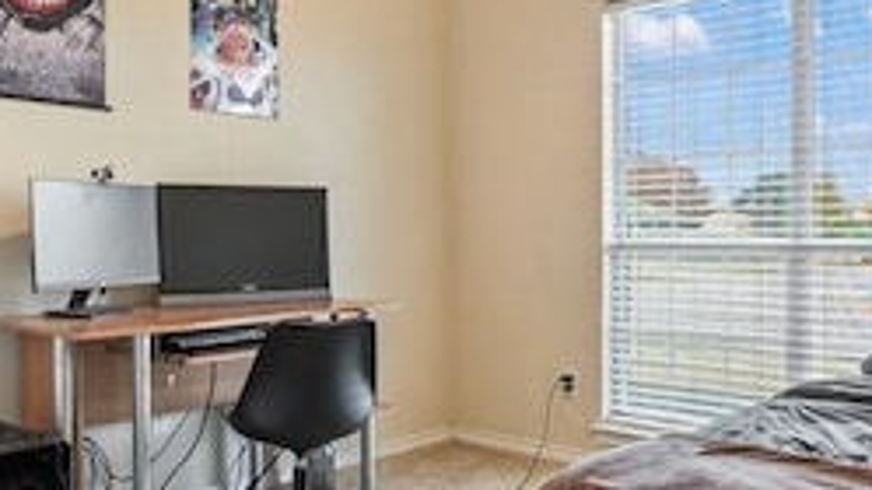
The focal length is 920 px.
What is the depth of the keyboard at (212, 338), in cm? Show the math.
Endpoints: (158, 347), (264, 335)
Actual size ≈ 37.0 cm
Apparent size = √((264 - 158)² + (347 - 335)²) = 107 px
Distance = focal length × actual size / apparent size = 920 × 37.0 / 107 = 318.1 cm
